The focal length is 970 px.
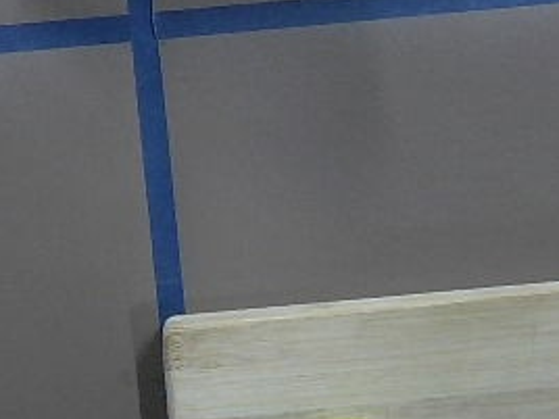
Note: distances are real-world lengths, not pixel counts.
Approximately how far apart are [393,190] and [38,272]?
0.133m

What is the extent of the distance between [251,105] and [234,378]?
0.323 ft

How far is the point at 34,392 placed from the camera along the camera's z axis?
350 mm

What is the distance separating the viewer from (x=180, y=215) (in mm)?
353

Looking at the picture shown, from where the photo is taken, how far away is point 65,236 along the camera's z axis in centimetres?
35.0

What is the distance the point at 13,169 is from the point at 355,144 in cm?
12.4

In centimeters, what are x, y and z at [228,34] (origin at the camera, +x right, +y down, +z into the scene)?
(-1.9, -6.3, 35.3)

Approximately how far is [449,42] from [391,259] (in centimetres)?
8.2

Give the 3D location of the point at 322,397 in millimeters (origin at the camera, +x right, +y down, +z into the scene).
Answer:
(15, 66, 343)

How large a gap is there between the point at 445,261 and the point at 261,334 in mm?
74

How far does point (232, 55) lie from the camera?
35.3 cm

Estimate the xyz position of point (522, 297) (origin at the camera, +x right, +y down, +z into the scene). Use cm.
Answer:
(8.6, 3.1, 34.7)

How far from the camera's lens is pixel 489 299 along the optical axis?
1.137 feet

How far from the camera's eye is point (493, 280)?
36.0 cm

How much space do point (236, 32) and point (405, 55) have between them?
0.062 metres

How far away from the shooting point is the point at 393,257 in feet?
1.174

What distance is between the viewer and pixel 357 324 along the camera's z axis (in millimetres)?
343

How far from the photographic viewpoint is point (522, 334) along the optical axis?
13.67 inches
